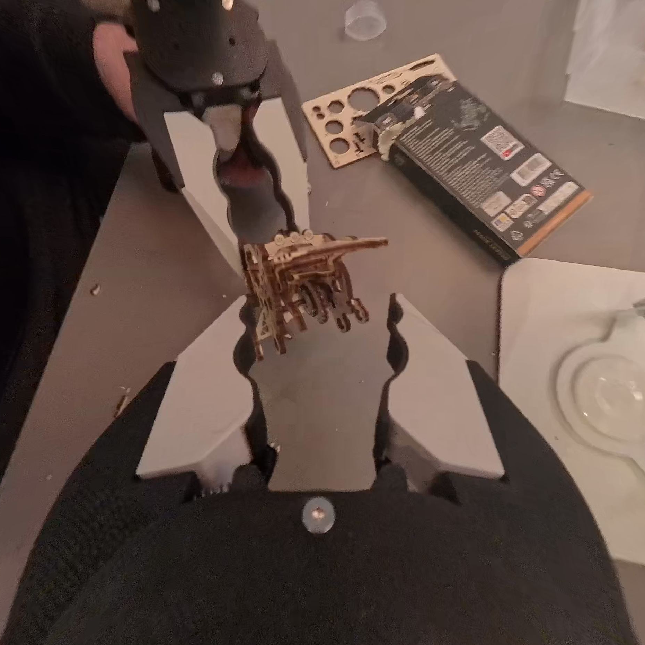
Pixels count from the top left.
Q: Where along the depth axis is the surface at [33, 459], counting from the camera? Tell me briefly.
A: Looking through the camera, the surface at [33, 459] is about 23.0 centimeters away.
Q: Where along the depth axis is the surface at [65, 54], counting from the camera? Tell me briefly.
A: Looking through the camera, the surface at [65, 54] is about 20.5 centimeters away.
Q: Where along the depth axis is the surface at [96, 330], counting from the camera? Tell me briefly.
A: Looking through the camera, the surface at [96, 330] is about 25.4 centimeters away.
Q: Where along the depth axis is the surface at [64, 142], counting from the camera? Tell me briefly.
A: Looking through the camera, the surface at [64, 142] is about 30.0 centimeters away.
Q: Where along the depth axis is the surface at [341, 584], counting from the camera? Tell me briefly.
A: Looking through the camera, the surface at [341, 584] is about 4.2 centimeters away.
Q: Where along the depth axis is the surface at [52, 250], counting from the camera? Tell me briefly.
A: Looking through the camera, the surface at [52, 250] is about 27.0 centimeters away.
